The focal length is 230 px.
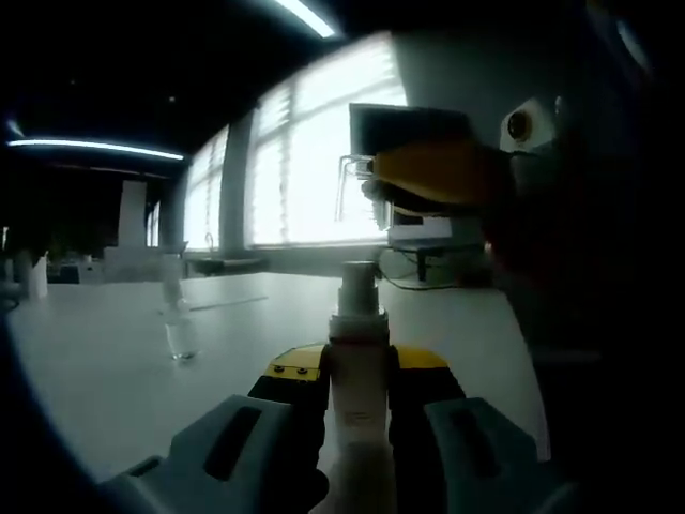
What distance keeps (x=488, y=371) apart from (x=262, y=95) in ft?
10.92

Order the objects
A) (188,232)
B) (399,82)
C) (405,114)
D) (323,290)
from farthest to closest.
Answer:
(188,232) → (399,82) → (405,114) → (323,290)

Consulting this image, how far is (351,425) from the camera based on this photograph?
0.296 feet

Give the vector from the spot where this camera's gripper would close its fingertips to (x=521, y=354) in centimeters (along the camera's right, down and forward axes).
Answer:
(20.2, 7.2, 5.2)

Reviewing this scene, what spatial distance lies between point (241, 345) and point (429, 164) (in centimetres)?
31.0

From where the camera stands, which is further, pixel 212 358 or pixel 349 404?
pixel 212 358

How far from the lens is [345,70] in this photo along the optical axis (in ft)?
5.45

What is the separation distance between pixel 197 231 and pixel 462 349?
403.8 cm

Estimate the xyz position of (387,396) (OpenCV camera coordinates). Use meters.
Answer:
(0.020, 0.071, 0.089)

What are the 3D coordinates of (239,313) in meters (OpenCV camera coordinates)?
(-0.223, 0.142, 0.431)

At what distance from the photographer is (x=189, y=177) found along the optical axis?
3626 mm

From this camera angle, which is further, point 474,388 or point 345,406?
point 474,388

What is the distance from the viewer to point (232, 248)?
2602 mm

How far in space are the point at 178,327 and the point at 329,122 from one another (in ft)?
6.39

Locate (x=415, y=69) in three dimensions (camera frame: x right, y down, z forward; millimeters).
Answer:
(503, -1252, 1196)

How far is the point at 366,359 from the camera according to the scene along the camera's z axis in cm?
9.2

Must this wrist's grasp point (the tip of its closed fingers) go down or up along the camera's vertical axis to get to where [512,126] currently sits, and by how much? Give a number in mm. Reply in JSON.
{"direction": "up", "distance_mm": 142}

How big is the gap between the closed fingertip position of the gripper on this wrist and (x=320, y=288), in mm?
633

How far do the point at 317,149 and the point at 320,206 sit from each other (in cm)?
51.6

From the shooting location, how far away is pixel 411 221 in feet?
3.14

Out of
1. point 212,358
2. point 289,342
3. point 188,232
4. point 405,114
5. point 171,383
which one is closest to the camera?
point 171,383

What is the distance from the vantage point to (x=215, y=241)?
2.91 meters

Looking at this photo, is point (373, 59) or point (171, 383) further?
point (373, 59)

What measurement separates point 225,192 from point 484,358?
326.8 cm

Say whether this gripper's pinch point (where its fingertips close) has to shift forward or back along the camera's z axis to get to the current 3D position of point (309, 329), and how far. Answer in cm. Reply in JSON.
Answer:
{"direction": "forward", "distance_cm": 22.6}

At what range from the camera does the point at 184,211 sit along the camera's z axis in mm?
3686

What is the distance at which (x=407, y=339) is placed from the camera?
0.936ft
